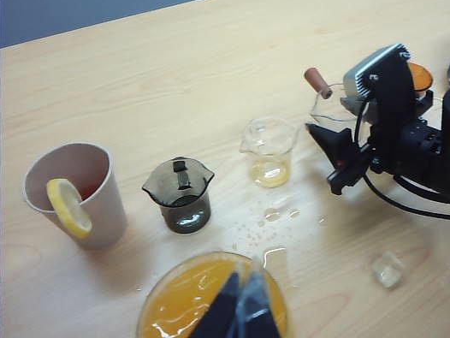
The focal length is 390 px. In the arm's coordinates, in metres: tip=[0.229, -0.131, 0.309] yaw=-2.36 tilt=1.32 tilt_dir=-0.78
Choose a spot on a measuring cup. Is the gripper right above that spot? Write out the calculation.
Measuring cup: pixel (268, 141)
Going straight down, the gripper lands: below the picture
Error right in the picture ≈ -0.017 m
Error up in the picture ≈ 0.315 m
Picture right, in the arm's axes = (cos(yaw), sin(yaw)) = (cos(-2.36), sin(-2.36)) = (-0.710, -0.704)
Picture up, in the arm's axes = (-sin(yaw), cos(yaw)) = (0.704, -0.710)
Move = error right × picture right + error up × picture up = -0.017 × (-0.710, -0.704) + 0.315 × (0.704, -0.710) = (0.234, -0.212) m
New position = tip + move = (0.229, -0.131) + (0.234, -0.212) = (0.463, -0.343) m
Length of the move = √(0.234² + (-0.212)²) = 0.316 m
Lined up (within 0.02 m)? 0.316 ≥ 0.02, so no
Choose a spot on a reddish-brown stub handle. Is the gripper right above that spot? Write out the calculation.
Reddish-brown stub handle: pixel (311, 74)
Going straight down, the gripper lands: below the picture
Error right in the picture ≈ 0.040 m
Error up in the picture ≈ 0.370 m
Picture right, in the arm's axes = (cos(yaw), sin(yaw)) = (cos(-2.36), sin(-2.36)) = (-0.710, -0.704)
Picture up, in the arm's axes = (-sin(yaw), cos(yaw)) = (0.704, -0.710)
Move = error right × picture right + error up × picture up = 0.040 × (-0.710, -0.704) + 0.370 × (0.704, -0.710) = (0.232, -0.291) m
New position = tip + move = (0.229, -0.131) + (0.232, -0.291) = (0.461, -0.422) m
Length of the move = √(0.232² + (-0.291)²) = 0.372 m
Lined up (within 0.02 m)? 0.372 ≥ 0.02, so no
